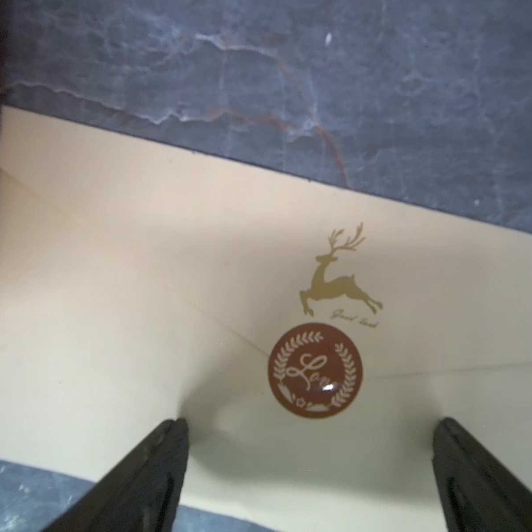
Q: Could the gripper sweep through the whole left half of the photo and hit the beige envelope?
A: yes
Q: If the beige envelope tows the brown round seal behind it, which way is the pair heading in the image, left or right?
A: left
